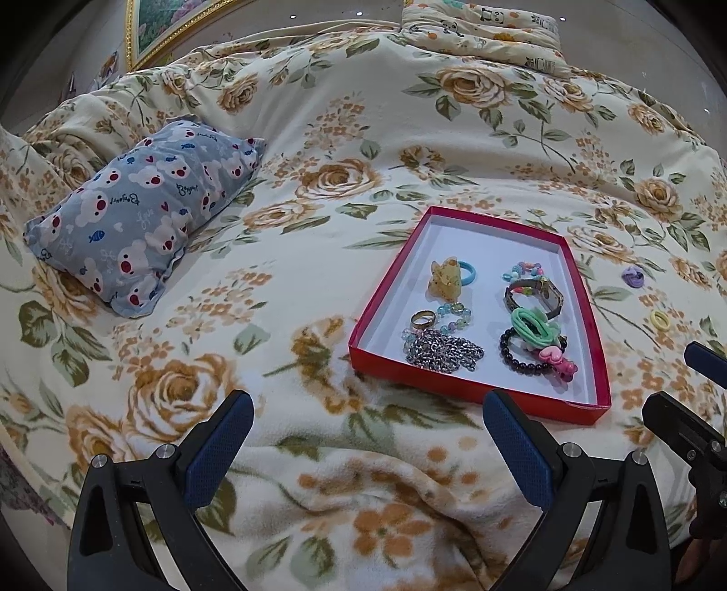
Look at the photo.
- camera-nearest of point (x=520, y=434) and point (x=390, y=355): point (x=520, y=434)
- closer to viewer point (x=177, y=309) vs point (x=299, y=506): point (x=299, y=506)
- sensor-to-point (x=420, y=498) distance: 14.4 centimeters
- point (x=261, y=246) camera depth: 43.5 centimeters
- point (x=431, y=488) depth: 14.1 centimeters
